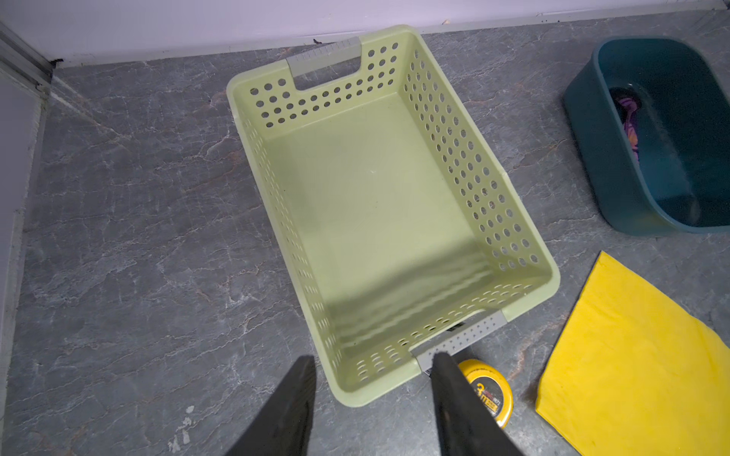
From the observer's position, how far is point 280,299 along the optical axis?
0.914ft

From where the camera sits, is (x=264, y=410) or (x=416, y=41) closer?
(x=264, y=410)

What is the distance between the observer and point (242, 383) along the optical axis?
0.840ft

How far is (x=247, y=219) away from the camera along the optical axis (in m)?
0.299

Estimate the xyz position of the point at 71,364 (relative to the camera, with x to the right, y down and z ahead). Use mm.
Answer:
(-292, 127, 250)

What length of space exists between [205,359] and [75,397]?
0.387 feet

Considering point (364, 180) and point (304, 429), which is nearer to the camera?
point (304, 429)

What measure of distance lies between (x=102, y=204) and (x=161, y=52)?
0.215 m

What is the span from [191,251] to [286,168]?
137 mm

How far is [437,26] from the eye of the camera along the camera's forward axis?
1.368 ft

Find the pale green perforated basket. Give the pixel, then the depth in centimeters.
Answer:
(466, 166), 28.1 centimeters

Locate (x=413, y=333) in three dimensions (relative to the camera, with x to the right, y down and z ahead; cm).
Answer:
(4.4, 10.3, 26.0)

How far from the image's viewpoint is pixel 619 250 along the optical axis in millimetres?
323

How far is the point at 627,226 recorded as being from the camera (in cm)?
31.5

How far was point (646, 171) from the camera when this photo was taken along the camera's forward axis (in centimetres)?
35.5

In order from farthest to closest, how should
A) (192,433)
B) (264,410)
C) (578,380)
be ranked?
(578,380), (192,433), (264,410)

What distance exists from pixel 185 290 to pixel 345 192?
0.201 metres

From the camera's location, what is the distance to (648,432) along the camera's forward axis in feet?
0.883
